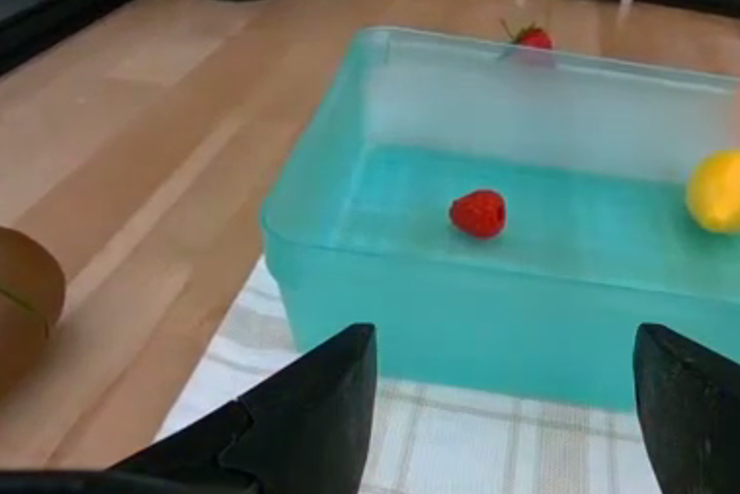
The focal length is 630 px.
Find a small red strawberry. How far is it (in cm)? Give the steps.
Pixel: (477, 211)
Edges: (450, 214), (506, 214)
Size in the image = 506 - 450 = 56 px
Actual size: about 2.8 cm
Depth = focal length * actual size / size in the image = 630 * 2.8 / 56 = 31.5 cm
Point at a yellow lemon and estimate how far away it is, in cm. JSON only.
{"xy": [729, 190], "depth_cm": 31.4}
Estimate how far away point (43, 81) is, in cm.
39.4
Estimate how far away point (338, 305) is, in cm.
21.5
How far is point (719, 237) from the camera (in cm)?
34.1
